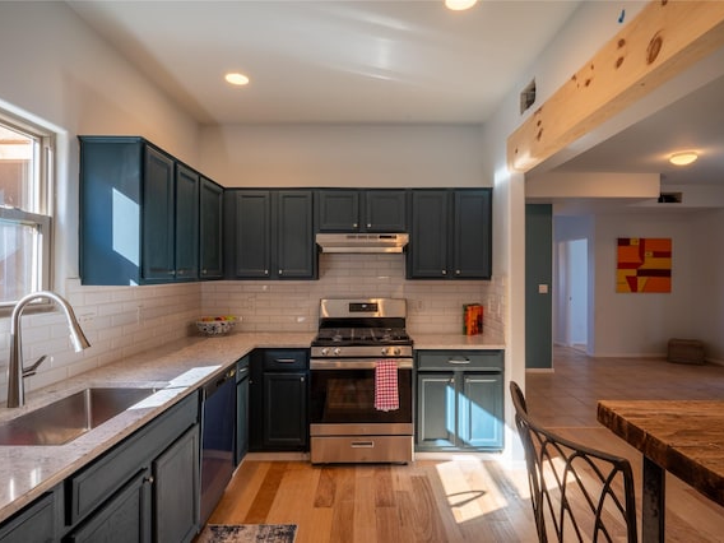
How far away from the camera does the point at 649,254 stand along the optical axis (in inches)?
271

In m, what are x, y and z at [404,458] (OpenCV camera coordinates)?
(0.33, 1.44, 3.07)

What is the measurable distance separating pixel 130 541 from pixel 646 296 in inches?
312

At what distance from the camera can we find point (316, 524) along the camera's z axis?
2384mm

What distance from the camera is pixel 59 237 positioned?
2098mm

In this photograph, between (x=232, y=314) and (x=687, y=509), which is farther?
(x=232, y=314)

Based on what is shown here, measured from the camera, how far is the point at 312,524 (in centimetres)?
238

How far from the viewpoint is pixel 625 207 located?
6.15 metres

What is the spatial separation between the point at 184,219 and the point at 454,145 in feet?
8.24

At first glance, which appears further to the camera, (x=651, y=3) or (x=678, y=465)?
(x=651, y=3)

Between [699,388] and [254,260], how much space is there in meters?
5.73

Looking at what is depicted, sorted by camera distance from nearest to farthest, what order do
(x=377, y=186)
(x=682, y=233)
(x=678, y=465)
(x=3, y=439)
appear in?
(x=678, y=465) < (x=3, y=439) < (x=377, y=186) < (x=682, y=233)

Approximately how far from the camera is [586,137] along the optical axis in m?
2.33

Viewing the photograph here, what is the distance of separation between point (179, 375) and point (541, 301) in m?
5.26

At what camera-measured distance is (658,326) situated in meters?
6.93

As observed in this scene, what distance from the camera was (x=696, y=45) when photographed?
1.35 metres

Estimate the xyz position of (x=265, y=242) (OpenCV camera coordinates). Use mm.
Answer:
(-864, -257, 3575)

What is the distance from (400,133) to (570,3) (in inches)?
74.8

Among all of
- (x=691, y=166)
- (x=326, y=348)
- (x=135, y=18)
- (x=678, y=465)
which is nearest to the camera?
(x=678, y=465)

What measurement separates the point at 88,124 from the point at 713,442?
9.92 feet

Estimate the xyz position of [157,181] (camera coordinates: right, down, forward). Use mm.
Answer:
(-1229, -539, 2392)

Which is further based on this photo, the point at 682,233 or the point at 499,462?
the point at 682,233

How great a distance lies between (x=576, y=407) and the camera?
4434 millimetres
